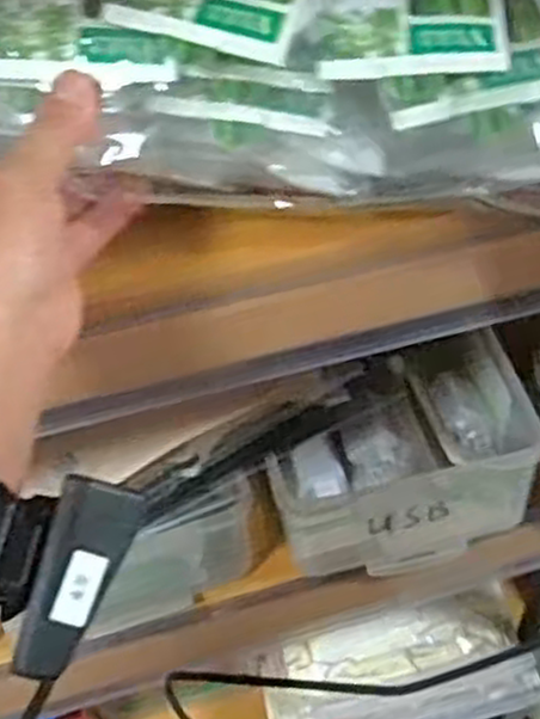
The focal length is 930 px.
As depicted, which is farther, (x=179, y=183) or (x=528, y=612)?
(x=528, y=612)

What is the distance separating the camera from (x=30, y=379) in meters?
0.342

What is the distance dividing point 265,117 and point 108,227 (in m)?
0.085

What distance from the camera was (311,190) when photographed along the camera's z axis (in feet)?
1.357

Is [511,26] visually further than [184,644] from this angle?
No

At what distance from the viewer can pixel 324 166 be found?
40.4cm

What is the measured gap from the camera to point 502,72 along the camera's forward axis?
1.240ft

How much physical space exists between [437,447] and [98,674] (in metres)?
0.464

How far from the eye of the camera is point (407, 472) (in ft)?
2.193

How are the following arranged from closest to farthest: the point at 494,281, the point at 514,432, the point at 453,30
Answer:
the point at 453,30 < the point at 494,281 < the point at 514,432

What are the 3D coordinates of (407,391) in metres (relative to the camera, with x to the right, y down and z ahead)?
(0.107, 0.024, 0.712)

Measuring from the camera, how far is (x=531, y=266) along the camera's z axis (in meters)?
0.452

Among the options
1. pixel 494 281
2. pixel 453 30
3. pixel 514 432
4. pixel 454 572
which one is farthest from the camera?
pixel 454 572

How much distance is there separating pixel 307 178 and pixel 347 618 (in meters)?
0.600

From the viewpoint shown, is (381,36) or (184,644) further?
(184,644)

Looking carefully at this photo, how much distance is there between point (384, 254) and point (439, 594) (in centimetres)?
53.4

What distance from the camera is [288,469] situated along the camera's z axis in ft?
2.292

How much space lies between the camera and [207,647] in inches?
36.79

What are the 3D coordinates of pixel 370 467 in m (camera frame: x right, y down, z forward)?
(0.076, 0.081, 0.688)

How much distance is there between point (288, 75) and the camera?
38.4cm

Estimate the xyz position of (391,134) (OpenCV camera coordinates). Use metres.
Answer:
(0.051, -0.095, 0.388)

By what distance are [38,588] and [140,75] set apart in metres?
0.208

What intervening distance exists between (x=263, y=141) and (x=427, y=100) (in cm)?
7.2
